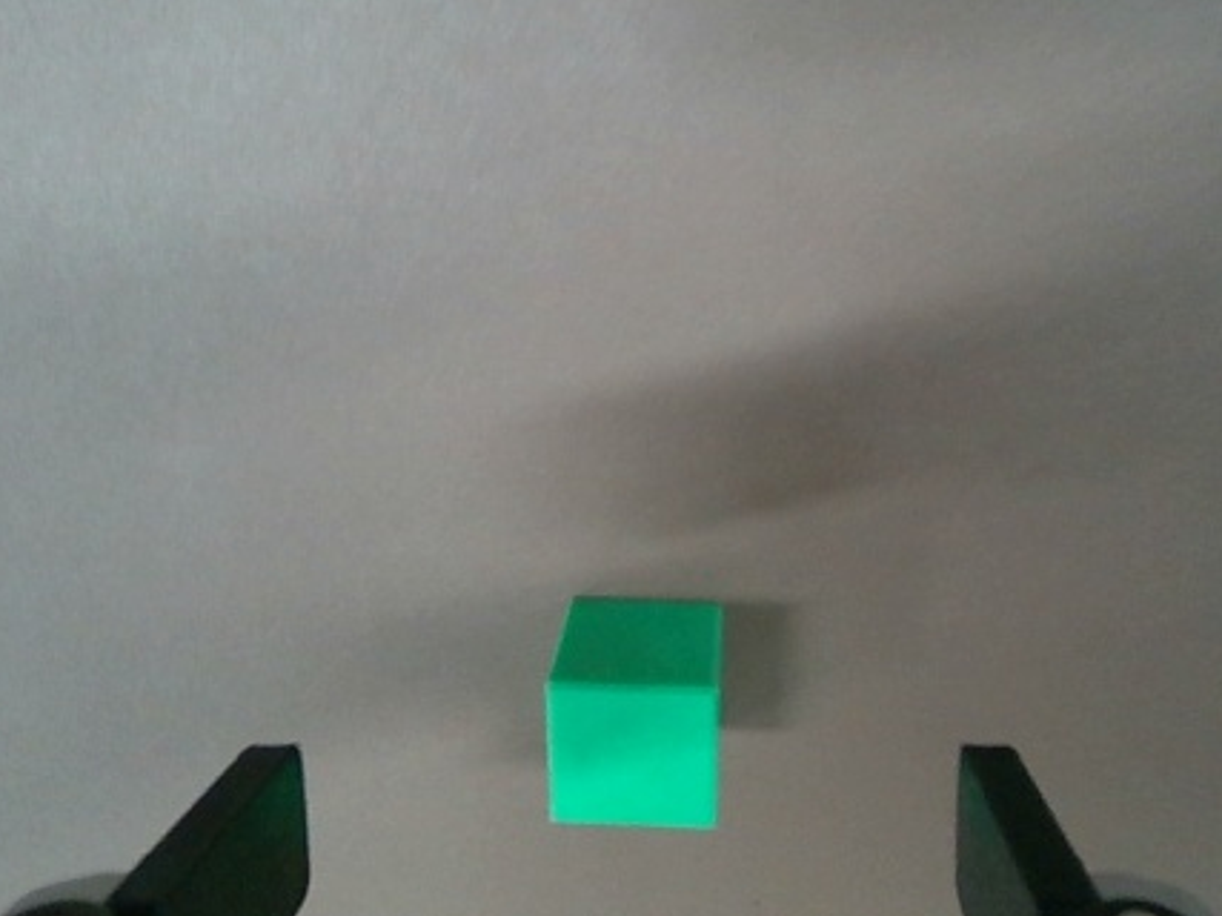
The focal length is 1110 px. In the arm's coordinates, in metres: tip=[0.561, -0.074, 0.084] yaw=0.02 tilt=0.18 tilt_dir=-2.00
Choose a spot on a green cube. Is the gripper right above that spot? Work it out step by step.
Green cube: at (633, 679)
Going straight down, the gripper lands at: (683, 598)
Error right in the image ~ -0.008 m
Error up in the image ~ -0.009 m
Image right, in the arm's axes = (cos(yaw), sin(yaw)) = (cos(0.02), sin(0.02)) = (1.000, 0.020)
Image up, in the arm's axes = (-sin(yaw), cos(yaw)) = (-0.020, 1.000)
Move = error right * image right + error up * image up = -0.008 * (1.000, 0.020) + (-0.009) * (-0.020, 1.000) = (-0.008, -0.009) m
Goal = tip + move = (0.561, -0.074) + (-0.008, -0.009) = (0.553, -0.083) m
Distance to move = sqrt((-0.008)**2 + (-0.009)**2) = 0.012 m
Lined up (within 0.02 m)? 0.012 < 0.02, so yes
